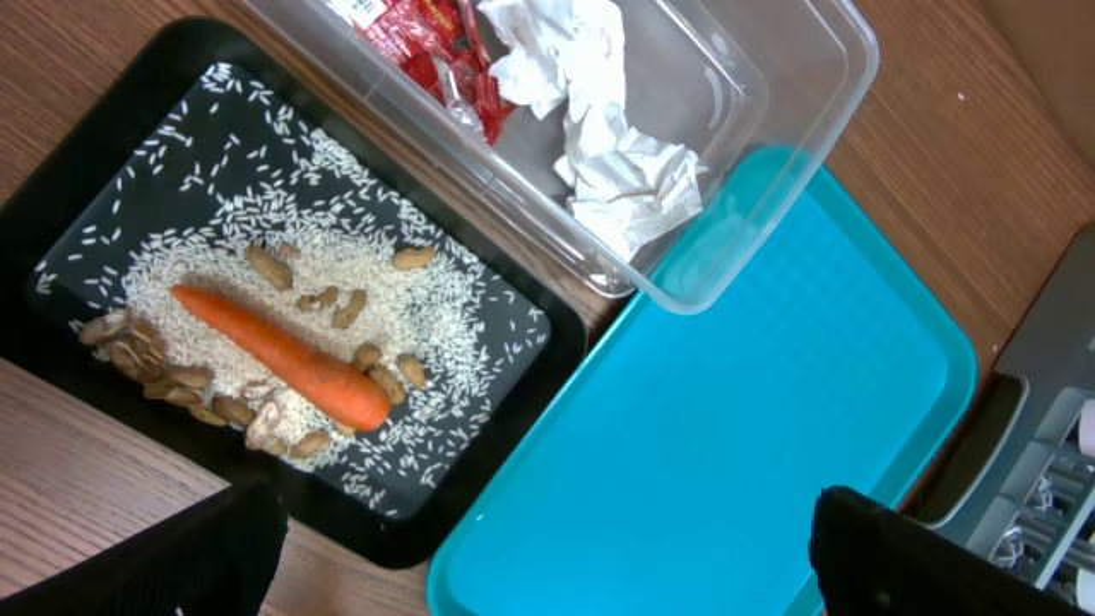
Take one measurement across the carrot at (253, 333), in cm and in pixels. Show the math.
Real size ≈ 12.9 cm
Opposite edges: (180, 284), (383, 420)
Apparent size = √((383 - 180)² + (420 - 284)²) = 244 px
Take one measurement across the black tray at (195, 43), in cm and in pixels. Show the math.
Real size ≈ 28.6 cm
Opposite edges: (62, 145), (477, 491)
Apparent size = √((477 - 62)² + (491 - 145)²) = 540 px
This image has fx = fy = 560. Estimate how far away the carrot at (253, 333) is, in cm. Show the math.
Depth = focal length × real size / apparent size = 560 × 12.9 / 244 = 29.6 cm
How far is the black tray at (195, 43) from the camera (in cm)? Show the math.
Depth = focal length × real size / apparent size = 560 × 28.6 / 540 = 29.7 cm
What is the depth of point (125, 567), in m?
0.062
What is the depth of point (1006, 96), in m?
0.459
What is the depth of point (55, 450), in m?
0.298
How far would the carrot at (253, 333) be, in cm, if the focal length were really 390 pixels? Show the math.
Depth = focal length × real size / apparent size = 390 × 12.9 / 244 = 20.6 cm
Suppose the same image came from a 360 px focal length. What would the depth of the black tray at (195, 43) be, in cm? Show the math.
Depth = focal length × real size / apparent size = 360 × 28.6 / 540 = 19.1 cm
